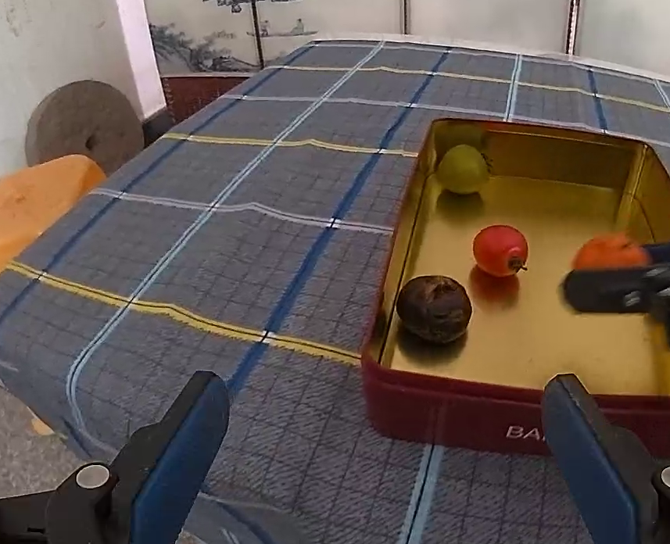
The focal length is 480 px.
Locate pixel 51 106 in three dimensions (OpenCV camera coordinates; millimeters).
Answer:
(-942, -518, 1308)

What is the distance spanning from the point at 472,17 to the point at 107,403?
1146 mm

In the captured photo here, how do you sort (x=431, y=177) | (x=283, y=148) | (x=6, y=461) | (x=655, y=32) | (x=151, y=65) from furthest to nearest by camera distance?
(x=151, y=65)
(x=6, y=461)
(x=655, y=32)
(x=283, y=148)
(x=431, y=177)

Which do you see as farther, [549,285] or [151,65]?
[151,65]

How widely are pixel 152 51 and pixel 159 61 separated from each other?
0.050 metres

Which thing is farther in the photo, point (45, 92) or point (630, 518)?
point (45, 92)

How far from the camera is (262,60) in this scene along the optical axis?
146.4 cm

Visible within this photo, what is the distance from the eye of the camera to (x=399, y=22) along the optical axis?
1.195m

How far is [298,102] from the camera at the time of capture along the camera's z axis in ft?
1.707

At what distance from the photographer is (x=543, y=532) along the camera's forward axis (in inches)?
6.59

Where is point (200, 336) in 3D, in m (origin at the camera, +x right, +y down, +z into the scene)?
(-0.079, 0.038, 0.272)

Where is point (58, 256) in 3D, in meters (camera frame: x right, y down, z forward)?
(-0.226, -0.010, 0.345)

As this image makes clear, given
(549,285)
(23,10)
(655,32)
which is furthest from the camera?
(23,10)

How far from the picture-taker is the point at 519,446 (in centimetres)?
19.3

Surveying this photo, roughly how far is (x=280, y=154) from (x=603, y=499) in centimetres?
39.7

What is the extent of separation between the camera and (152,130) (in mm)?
1809

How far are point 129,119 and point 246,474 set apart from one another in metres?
1.681

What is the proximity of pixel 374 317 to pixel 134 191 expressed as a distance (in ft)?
0.977

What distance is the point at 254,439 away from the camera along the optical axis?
0.717 ft

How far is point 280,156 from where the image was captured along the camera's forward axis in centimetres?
42.3

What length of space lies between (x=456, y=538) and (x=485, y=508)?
0.74 inches

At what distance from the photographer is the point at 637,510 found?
0.061 metres

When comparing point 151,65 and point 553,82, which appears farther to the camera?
point 151,65
